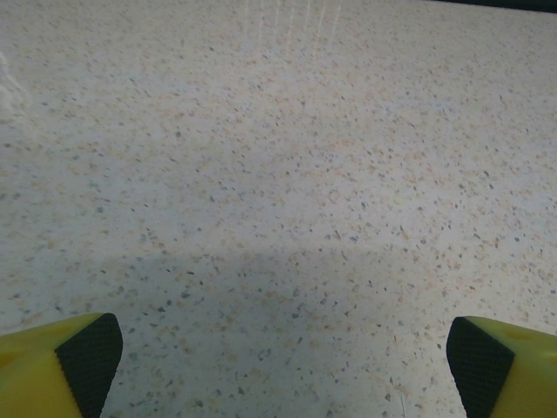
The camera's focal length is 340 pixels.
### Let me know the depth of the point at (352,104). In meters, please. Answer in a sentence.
From the lens, the point at (352,104) is about 0.261 meters away.

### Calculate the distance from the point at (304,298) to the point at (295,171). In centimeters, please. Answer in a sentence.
The real-world distance between the point at (304,298) and the point at (295,171) is approximately 8.3 centimeters.

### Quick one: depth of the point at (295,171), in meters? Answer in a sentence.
The distance between the lens and the point at (295,171) is 0.215 meters.

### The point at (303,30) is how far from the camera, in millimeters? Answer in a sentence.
The distance from the camera to the point at (303,30) is 319 millimeters.

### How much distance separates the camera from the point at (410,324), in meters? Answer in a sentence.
From the lens, the point at (410,324) is about 0.165 meters away.

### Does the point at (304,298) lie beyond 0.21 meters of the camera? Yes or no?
No.

